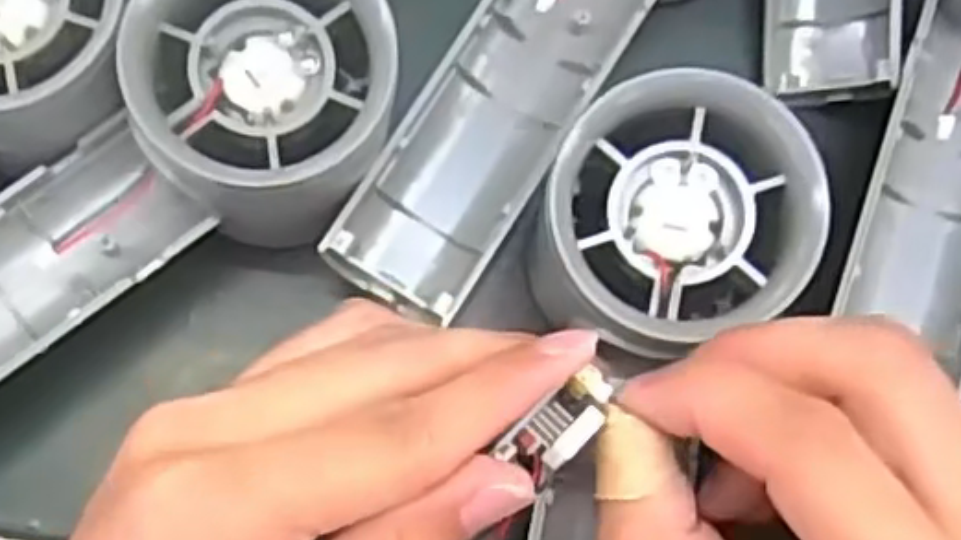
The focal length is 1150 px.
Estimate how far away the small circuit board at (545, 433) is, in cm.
23.0
